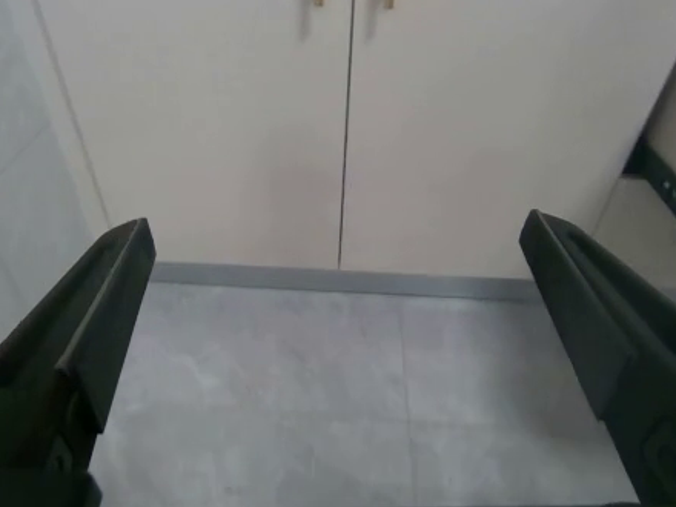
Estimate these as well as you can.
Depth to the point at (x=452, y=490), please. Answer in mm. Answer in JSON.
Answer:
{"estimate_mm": 725}
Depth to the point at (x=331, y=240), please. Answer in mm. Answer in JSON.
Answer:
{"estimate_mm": 862}
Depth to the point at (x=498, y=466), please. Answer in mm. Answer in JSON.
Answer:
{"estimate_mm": 758}
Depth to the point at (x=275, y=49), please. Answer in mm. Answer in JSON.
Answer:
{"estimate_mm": 634}
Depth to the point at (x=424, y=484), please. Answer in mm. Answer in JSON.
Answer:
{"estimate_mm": 727}
